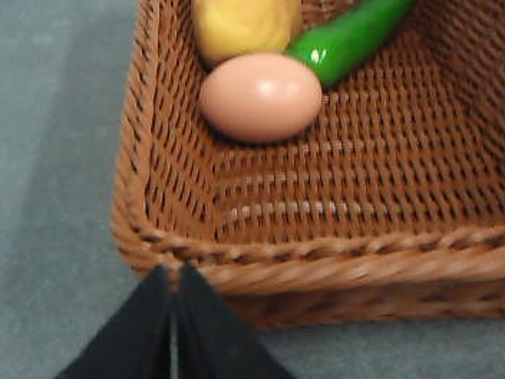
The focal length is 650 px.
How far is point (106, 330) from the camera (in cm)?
9.6
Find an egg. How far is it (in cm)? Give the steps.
Location: (260, 96)
Edges: (198, 98), (322, 98)
Size in pixels = 322 − 198 = 124 px
True size ≈ 5.9 cm
Distance from the camera = focal length × true size / size in pixels = 650 × 5.9 / 124 = 30.9 cm
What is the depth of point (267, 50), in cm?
34.7
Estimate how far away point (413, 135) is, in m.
0.323
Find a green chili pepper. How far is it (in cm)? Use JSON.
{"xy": [337, 46], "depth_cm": 34.7}
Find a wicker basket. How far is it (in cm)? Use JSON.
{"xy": [452, 184], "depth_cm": 29.2}
